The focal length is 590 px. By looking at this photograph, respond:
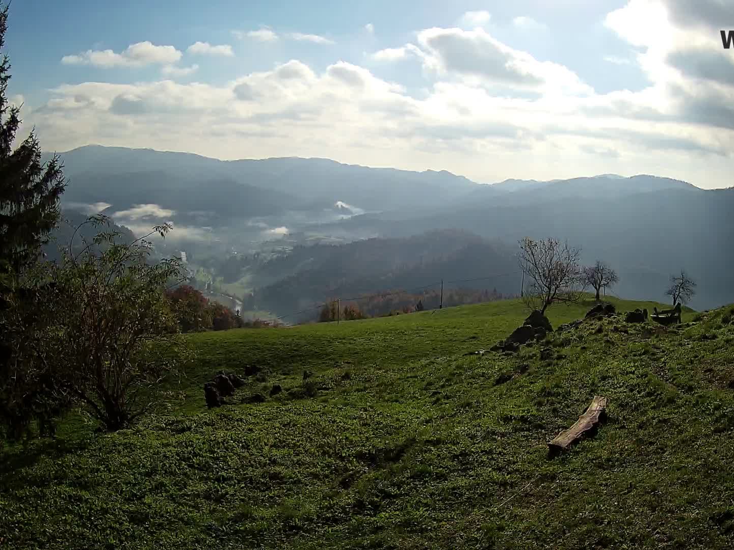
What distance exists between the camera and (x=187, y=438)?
718 inches

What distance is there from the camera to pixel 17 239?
2324 cm

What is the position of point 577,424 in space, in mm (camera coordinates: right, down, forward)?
(5521, 3917, 15450)

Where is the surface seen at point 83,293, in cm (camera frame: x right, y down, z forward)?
(-893, 57, 1859)

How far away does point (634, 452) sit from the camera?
1333 centimetres

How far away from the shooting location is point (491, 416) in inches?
725

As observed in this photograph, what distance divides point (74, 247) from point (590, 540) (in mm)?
18886

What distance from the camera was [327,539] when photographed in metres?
12.8

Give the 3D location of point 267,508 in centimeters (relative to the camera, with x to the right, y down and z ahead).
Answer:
(-244, 571, 1442)

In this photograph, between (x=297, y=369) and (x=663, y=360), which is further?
(x=297, y=369)

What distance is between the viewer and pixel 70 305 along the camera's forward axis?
18.6 m

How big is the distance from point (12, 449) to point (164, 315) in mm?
13648

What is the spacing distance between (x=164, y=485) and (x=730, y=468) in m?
12.9

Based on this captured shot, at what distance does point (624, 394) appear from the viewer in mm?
16741

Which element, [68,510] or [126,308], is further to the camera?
[126,308]

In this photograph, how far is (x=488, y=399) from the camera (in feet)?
67.2

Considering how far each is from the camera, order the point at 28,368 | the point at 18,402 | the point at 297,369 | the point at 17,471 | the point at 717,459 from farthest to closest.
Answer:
the point at 297,369 > the point at 18,402 > the point at 28,368 > the point at 17,471 > the point at 717,459

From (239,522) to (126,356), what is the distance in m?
7.95

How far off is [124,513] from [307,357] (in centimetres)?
2511

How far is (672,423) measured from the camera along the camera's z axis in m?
14.1

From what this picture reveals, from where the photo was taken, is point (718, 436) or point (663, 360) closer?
point (718, 436)

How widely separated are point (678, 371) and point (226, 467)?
1341 centimetres

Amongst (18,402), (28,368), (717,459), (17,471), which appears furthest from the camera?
(18,402)
